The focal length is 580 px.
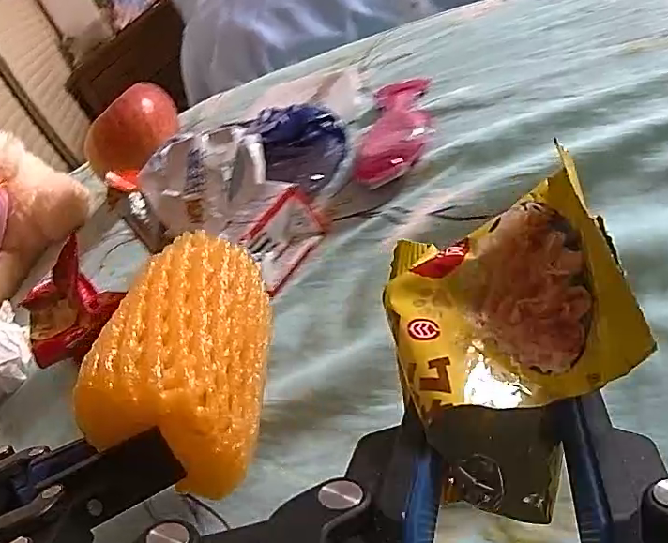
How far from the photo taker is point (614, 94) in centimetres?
22.6

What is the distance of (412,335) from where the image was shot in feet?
0.332

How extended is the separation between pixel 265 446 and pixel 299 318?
6.1 cm

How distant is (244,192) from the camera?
0.264 metres

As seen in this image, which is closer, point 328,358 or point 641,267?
point 641,267

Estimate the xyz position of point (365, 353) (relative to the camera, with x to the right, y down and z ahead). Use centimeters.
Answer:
(1.1, 2.9, 20.8)

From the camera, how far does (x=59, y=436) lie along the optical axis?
0.301m

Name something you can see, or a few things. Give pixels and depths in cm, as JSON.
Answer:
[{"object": "yellow wrapper", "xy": [515, 315], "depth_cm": 9.9}]

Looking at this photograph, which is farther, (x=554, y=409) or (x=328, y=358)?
(x=328, y=358)

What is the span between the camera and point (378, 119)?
332 millimetres

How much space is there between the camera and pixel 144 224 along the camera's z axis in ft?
1.124

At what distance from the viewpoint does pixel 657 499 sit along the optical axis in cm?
6.8

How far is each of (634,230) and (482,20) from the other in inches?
9.49

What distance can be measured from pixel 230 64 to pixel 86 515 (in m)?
0.526

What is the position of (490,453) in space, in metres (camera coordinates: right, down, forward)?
(0.026, 0.032, 0.095)

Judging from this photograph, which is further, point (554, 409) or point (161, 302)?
point (161, 302)

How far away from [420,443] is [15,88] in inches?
75.88

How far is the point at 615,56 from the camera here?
0.811 ft
